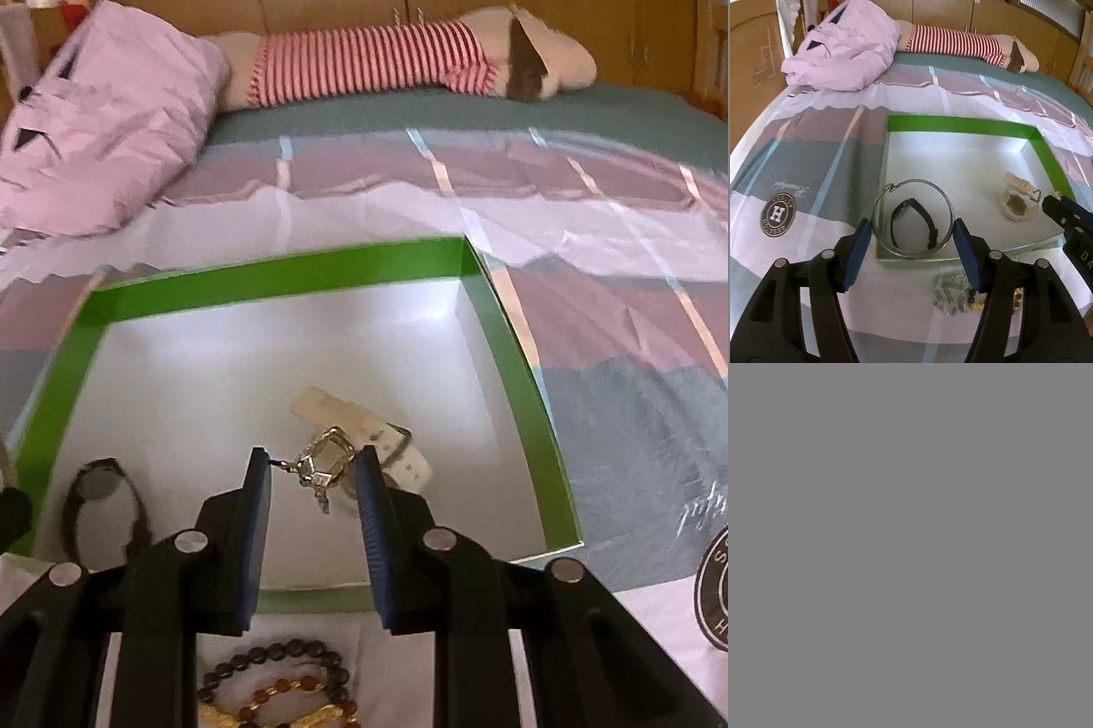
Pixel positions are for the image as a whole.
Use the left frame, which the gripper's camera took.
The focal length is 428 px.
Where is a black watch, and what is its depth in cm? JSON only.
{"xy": [103, 505], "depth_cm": 24.9}
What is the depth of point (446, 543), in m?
0.074
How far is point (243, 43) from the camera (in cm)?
79.0
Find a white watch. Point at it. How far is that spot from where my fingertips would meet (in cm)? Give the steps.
Where the fingertips would meet: pixel (320, 470), depth ≈ 12.9 cm
White watch: pixel (364, 433), depth ≈ 19.5 cm
Forward = object depth - fingertip depth = 19.5 - 12.9 = 6.6 cm
Right of the fingertips ≈ 2.1 cm
Down from the fingertips ≈ 0.1 cm
Straight-line distance = √(forward² + right² + down²) = √(6.6² + 2.1² + 0.1²) = 6.9 cm
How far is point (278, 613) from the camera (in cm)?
18.8
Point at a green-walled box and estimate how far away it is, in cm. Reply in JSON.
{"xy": [281, 273], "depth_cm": 28.6}
